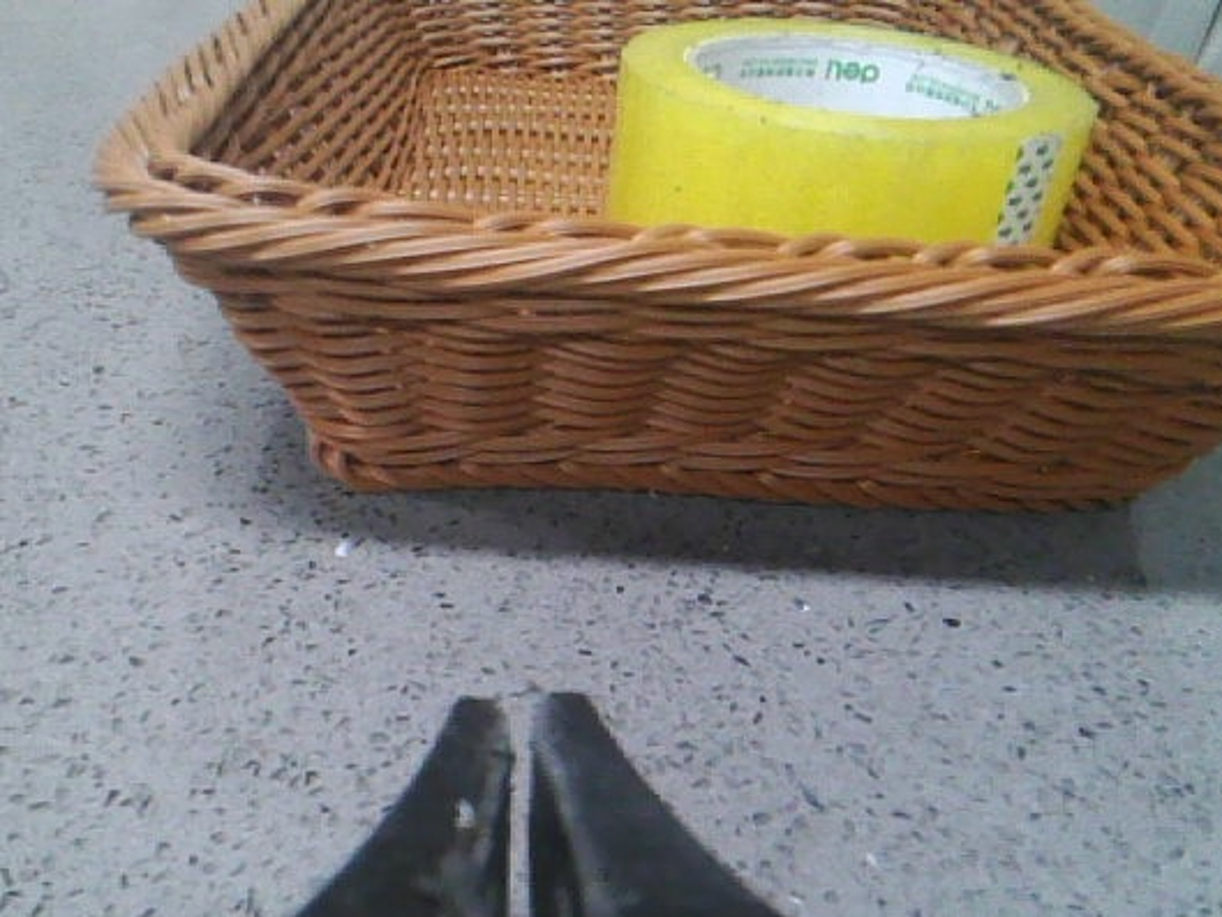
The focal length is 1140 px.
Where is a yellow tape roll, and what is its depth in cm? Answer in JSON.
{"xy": [830, 130], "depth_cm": 23.6}
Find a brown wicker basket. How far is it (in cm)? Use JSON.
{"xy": [703, 347], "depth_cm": 18.8}
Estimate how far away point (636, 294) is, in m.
0.172
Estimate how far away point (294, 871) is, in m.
0.158
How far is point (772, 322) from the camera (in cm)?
17.9
